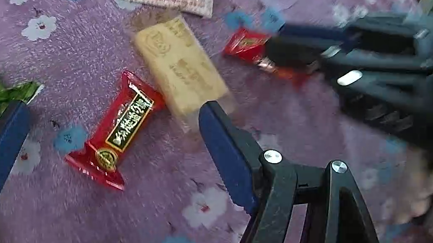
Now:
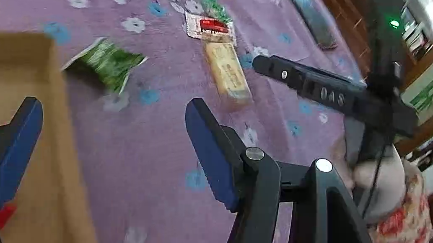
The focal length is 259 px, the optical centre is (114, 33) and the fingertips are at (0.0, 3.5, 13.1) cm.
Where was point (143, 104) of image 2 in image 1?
[61, 157]
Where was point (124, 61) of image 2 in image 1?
[6, 104]
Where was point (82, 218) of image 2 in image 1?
out of view
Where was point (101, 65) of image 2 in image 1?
out of view
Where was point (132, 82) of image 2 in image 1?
[44, 123]
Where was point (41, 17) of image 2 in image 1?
out of view
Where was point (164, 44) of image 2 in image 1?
[87, 43]
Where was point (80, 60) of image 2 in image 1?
out of view
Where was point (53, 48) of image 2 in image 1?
out of view
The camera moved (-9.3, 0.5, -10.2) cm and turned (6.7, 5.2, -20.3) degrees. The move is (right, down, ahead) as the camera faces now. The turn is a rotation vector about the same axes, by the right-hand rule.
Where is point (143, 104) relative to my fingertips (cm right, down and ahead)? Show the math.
Match in image 1: (61, 157)
Lens distortion: large, but it mostly cancels out here
Corrected for the turn = (61, 157) rotated by (-6.7, -5.2, 20.3) degrees = (-17, 167)
Disparity in x = -17 - 143 = -160 px
Pixels from centre = -17 - 114 = -131 px
Depth = (focal length · move right - pixels from centre · move ahead) / disparity = (259 · (-9.3) - (-131) · (-10.2)) / (-160) = (-2408.7 - 1336.2) / (-160) = -3744.9 / (-160) = 23.4 cm
Right of the camera ≈ 2.7 cm
Down from the camera ≈ 6.6 cm
From the fingertips = (right, down, depth) - fingertips = (2.7, 6.6, 23.4) - (0.0, 3.5, 13.1) = (2.7, 3.1, 10.3) cm
Is that point where the fingertips would close? no
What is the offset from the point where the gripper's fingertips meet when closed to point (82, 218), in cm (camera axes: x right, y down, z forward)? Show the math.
Match in image 1: out of view, so can't triangulate
Depth by eye ≈ 12.4 cm
Right of the camera ≈ -1.9 cm
Down from the camera ≈ 11.0 cm
From the fingertips = (right, down, depth) - fingertips = (-1.9, 11.0, 12.4) - (0.0, 3.5, 13.1) = (-1.9, 7.5, -0.7) cm
Is that point where the fingertips would close? no
